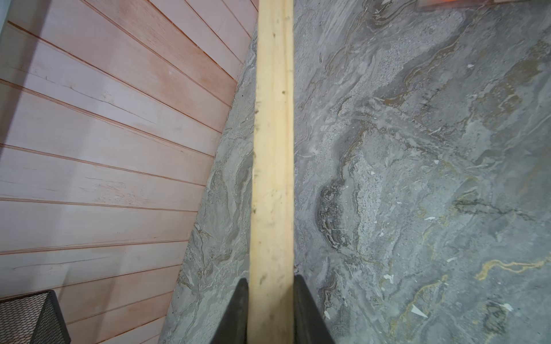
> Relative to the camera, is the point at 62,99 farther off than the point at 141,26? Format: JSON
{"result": false}
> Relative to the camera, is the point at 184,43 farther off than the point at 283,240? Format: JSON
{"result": true}
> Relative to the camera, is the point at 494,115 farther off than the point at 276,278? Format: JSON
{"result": true}
